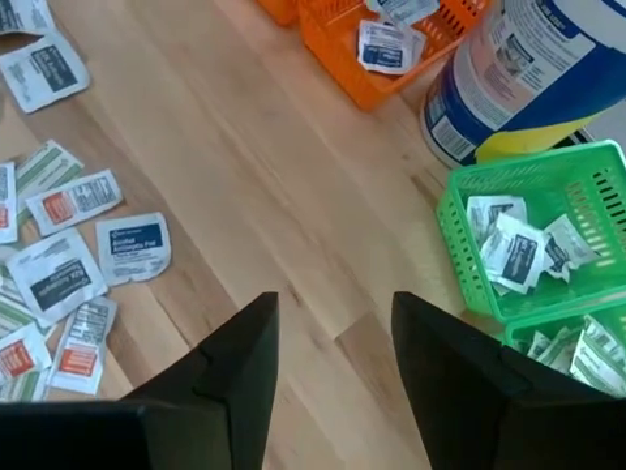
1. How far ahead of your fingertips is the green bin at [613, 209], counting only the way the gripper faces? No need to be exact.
approx. 23 centimeters
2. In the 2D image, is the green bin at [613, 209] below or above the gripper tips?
above
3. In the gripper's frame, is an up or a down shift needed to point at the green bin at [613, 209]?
down
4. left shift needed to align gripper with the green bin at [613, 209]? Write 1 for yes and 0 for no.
0
